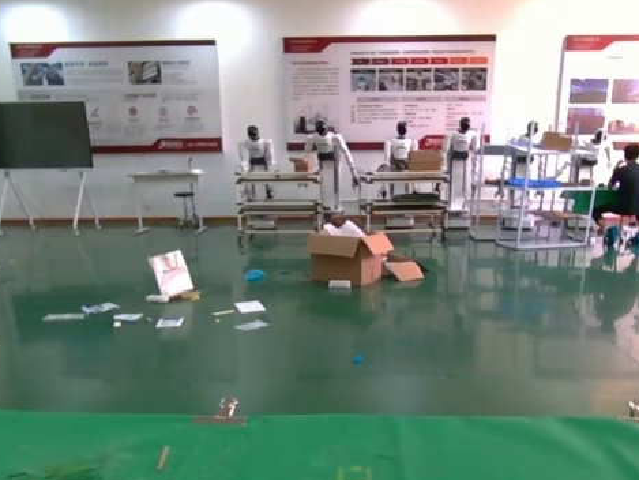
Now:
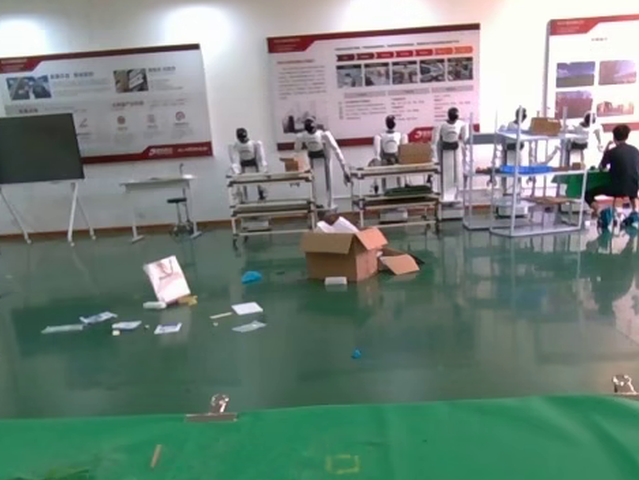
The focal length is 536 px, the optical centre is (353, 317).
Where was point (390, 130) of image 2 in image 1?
[401, 136]
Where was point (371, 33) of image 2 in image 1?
[387, 38]
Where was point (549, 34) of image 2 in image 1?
[565, 50]
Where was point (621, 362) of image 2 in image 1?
[623, 381]
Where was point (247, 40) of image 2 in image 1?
[263, 38]
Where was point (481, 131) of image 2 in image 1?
[492, 142]
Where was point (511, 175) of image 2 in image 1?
[520, 187]
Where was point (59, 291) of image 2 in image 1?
[61, 279]
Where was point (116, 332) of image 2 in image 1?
[117, 323]
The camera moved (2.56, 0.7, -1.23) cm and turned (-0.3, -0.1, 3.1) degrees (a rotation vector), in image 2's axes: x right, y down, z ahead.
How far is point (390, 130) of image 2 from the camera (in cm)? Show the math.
In image 1: (401, 136)
Lens distortion: small
With the camera's turn undone = (401, 136) rotated by (0.3, 0.1, -3.1) degrees = (392, 130)
Parallax in x = 392 - 390 = 2 px, too small to triangulate
Estimated depth ≈ 656.5 cm
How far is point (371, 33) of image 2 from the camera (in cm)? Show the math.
In image 1: (387, 38)
Lens distortion: small
With the camera's turn undone = (387, 38) rotated by (0.3, 0.1, -3.1) degrees = (373, 33)
Parallax in x = 373 - 371 = 2 px, too small to triangulate
Estimated depth ≈ 621.5 cm
